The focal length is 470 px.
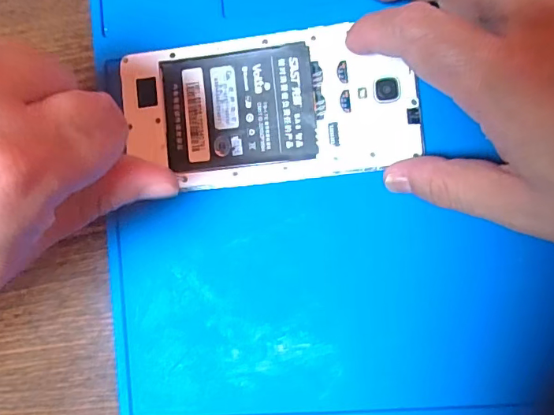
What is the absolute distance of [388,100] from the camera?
213 mm

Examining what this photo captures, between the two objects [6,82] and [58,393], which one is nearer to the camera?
[6,82]

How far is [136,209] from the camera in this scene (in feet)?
0.786

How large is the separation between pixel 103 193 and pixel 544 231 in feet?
0.504

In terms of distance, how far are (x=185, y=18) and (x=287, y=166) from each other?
94mm

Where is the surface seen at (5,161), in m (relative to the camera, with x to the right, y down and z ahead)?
(-0.061, -0.011, 0.107)

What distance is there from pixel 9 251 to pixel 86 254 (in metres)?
0.128

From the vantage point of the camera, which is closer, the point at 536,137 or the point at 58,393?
the point at 536,137

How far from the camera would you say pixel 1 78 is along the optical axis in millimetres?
119

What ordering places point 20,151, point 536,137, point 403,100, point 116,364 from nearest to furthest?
point 20,151 → point 536,137 → point 403,100 → point 116,364

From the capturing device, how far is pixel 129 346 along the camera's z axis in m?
0.238

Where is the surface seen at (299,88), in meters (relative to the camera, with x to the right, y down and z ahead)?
(0.011, -0.057, 0.223)

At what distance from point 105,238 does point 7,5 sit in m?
0.138

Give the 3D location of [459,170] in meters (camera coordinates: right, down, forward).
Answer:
(0.074, -0.015, 0.188)

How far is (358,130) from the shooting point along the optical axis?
0.708ft

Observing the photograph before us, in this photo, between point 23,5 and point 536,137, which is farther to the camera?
point 23,5

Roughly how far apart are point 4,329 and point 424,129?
237 mm

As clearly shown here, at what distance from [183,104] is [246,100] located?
0.032 metres

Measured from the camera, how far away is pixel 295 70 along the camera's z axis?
22.2 centimetres

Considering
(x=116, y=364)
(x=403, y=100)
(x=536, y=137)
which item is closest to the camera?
(x=536, y=137)

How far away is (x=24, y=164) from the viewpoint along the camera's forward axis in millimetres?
111

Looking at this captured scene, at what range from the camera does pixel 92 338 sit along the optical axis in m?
0.243

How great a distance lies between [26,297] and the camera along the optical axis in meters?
0.249
